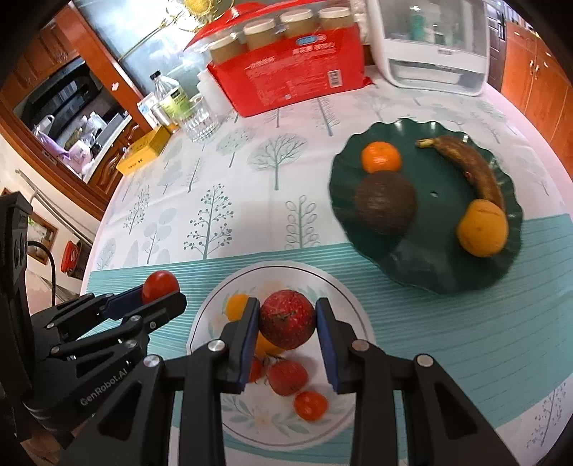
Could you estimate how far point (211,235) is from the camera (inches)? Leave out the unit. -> 11
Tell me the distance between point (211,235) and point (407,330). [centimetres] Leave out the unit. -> 26
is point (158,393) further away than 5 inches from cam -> No.
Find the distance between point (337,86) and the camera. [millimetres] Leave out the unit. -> 340
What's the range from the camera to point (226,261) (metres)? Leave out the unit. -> 0.26
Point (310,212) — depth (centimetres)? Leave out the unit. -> 25
